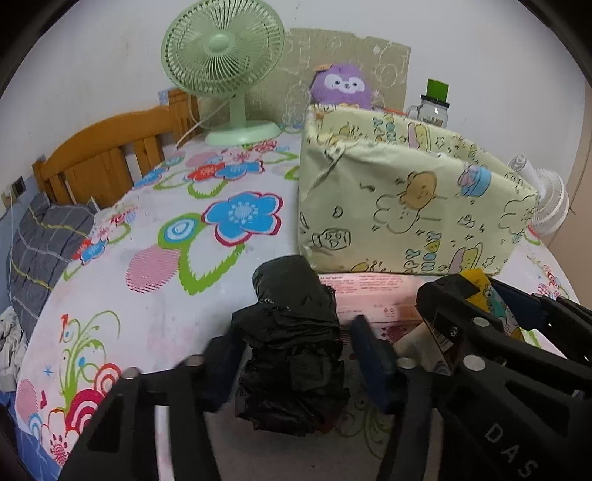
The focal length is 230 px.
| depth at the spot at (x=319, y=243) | 141 mm. |
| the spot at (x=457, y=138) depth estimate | 200 mm. |
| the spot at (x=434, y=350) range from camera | 99 mm. |
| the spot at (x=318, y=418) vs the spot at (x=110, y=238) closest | The spot at (x=318, y=418). |
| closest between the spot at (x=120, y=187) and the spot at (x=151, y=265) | The spot at (x=151, y=265). |
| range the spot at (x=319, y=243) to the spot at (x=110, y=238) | 237 mm. |
